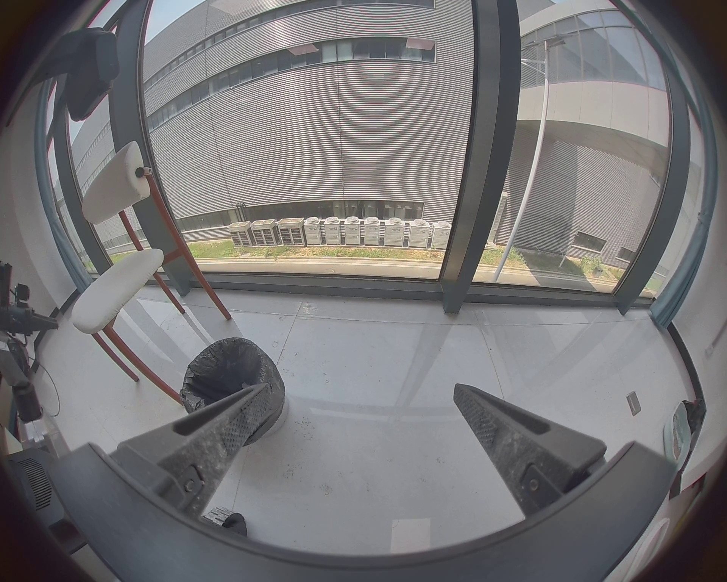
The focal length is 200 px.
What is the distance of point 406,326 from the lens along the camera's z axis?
0.768 m

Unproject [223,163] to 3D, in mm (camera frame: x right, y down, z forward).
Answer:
(-563, -521, 613)

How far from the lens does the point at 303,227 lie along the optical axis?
79.0 cm

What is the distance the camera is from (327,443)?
0.460 metres

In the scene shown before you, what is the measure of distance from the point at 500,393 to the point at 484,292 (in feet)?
1.532

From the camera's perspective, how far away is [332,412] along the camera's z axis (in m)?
0.527

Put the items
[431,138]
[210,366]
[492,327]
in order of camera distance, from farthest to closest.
[492,327]
[431,138]
[210,366]

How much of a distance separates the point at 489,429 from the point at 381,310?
777mm

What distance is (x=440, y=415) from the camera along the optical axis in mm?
508

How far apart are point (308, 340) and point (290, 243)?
437mm

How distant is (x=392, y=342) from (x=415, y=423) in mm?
293

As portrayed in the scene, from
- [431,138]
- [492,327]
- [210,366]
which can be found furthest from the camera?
[492,327]

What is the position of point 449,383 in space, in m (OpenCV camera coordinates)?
(0.290, 0.301, 0.580)

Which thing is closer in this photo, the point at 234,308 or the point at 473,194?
the point at 473,194

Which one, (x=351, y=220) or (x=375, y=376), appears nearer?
(x=375, y=376)

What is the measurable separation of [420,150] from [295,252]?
0.661 meters

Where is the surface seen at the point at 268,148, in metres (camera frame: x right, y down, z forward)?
(-0.340, -0.523, 0.583)

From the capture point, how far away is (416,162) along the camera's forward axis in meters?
0.591

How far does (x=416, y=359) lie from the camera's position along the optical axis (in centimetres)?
65.4

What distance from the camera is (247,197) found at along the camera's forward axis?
2.335 feet

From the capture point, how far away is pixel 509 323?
753 mm

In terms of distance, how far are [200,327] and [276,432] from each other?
0.631 metres

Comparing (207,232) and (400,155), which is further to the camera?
(207,232)
